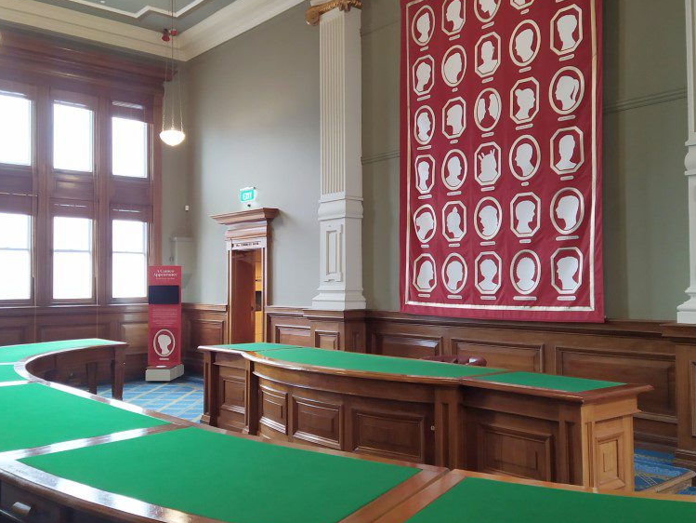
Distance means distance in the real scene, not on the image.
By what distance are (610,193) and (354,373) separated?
2.84 m

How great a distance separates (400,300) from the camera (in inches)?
270

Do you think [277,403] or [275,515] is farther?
[277,403]

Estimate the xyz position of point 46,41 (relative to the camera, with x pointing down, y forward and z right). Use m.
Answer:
(-3.10, 8.96, -4.25)

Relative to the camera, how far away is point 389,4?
7.13m

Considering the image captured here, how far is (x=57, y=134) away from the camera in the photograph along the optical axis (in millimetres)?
9185

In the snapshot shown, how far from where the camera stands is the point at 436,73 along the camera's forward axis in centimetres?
647

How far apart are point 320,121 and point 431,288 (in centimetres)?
259

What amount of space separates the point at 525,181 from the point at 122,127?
6.66 m

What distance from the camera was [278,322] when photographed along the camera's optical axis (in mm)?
8245

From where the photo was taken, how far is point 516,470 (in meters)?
3.22

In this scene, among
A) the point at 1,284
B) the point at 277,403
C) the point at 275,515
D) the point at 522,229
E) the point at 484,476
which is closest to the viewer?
the point at 275,515

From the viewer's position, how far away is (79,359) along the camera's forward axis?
18.1 ft

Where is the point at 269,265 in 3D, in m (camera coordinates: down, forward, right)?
(0.06, 8.54, -1.06)

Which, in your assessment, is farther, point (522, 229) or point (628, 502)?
point (522, 229)

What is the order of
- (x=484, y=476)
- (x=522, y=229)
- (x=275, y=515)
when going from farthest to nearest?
(x=522, y=229) → (x=484, y=476) → (x=275, y=515)

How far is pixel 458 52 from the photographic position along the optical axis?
6.26m

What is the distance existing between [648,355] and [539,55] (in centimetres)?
266

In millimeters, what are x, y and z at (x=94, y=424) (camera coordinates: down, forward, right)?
(625, 2432, -972)

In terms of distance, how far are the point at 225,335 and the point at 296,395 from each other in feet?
17.1

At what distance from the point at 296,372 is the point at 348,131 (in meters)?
3.75

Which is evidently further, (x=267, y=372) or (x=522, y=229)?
(x=522, y=229)

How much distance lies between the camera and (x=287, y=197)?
8330 millimetres
